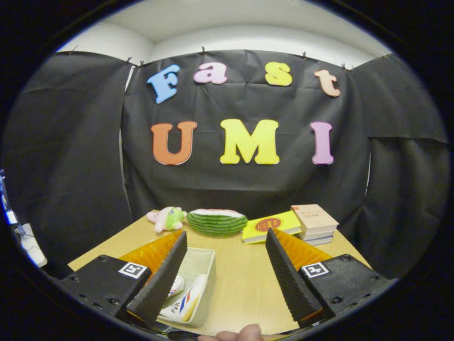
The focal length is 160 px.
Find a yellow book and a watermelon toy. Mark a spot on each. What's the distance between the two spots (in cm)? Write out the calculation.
Yellow book: at (284, 221), depth ≈ 64.1 cm
Watermelon toy: at (213, 221), depth ≈ 65.1 cm
Difference across the image ≈ 32.1 cm
Depth difference = 65.1 - 64.1 = 1.0 cm
Total distance = √(difference across the image² + depth difference²) = √(32.1² + 1.0²) = 32.1 cm
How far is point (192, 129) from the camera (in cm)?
94.9
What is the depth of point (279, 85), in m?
0.854
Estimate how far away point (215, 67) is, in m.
0.911
